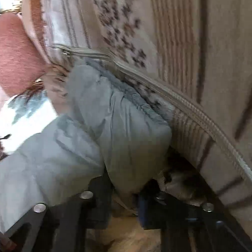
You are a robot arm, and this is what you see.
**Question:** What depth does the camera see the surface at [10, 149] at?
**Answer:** Roughly 0.167 metres.

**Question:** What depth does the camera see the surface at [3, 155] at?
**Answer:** Roughly 0.165 metres.

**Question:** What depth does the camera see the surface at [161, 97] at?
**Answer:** Roughly 0.072 metres.

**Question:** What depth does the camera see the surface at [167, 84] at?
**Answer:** Roughly 0.061 metres.

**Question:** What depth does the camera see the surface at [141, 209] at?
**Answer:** Roughly 0.075 metres.

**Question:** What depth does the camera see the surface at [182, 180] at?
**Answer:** Roughly 0.098 metres.

